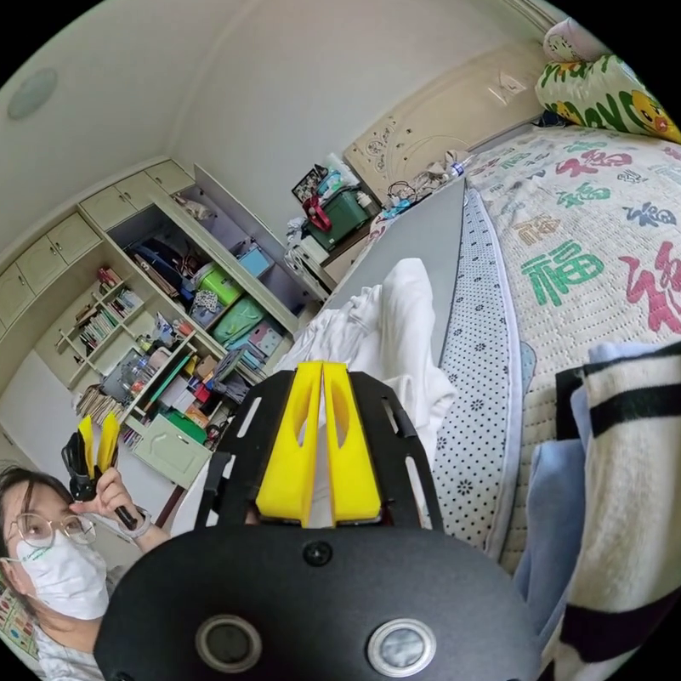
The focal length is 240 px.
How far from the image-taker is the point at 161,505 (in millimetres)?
1612

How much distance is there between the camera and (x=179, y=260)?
2139 millimetres

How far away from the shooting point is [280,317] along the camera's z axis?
229.1cm

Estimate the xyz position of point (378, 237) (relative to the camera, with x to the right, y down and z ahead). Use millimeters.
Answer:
(196, -519, 1160)

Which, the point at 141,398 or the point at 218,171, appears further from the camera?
the point at 218,171

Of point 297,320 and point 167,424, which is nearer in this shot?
point 167,424

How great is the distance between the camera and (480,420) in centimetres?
15.9

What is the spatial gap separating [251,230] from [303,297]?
993mm

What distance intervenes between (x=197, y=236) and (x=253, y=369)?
1.377 m

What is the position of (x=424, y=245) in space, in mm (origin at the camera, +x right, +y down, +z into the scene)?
(208, -236, 555)

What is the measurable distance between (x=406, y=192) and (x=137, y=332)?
2.652 meters

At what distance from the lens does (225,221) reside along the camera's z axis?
2448mm

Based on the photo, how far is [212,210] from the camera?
7.722 feet

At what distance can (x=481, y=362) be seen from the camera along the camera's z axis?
0.201m

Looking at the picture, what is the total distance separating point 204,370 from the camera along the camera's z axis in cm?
192.3

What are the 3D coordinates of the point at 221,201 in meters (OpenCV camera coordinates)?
(-1.268, -1.566, 2.233)

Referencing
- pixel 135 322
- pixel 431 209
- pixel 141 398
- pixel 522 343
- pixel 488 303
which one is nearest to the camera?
pixel 522 343

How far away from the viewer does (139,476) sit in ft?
5.127

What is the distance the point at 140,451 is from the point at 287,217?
2.467 metres

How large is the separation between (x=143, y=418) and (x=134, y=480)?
80.2 cm

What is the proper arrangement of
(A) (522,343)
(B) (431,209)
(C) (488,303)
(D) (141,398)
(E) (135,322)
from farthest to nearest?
(E) (135,322) → (D) (141,398) → (B) (431,209) → (C) (488,303) → (A) (522,343)

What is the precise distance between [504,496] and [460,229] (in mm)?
521

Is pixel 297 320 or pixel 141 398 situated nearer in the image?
pixel 141 398
